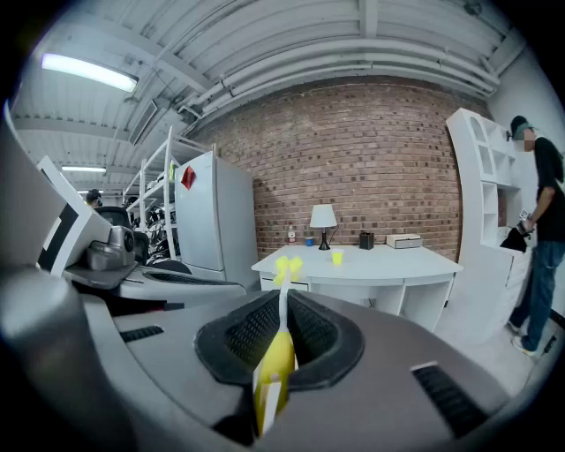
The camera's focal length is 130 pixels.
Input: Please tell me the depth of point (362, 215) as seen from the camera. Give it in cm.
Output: I'd estimate 105.8 cm.
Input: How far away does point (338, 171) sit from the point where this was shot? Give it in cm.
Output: The camera is 109.3 cm from point (338, 171).
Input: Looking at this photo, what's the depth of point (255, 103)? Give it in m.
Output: Roughly 1.304 m.
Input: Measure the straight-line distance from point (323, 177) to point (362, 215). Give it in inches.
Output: I'd say 18.9 in.
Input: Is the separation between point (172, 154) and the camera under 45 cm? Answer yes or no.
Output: No.
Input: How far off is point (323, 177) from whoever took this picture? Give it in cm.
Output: Estimated at 114.2 cm.
